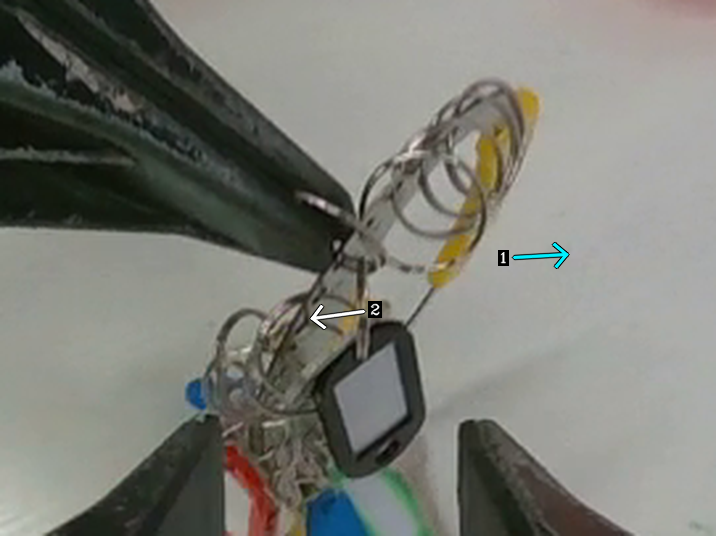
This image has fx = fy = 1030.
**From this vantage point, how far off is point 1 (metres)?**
0.375 metres

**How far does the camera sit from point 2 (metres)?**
0.174 metres

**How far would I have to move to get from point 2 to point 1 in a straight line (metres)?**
0.218 metres

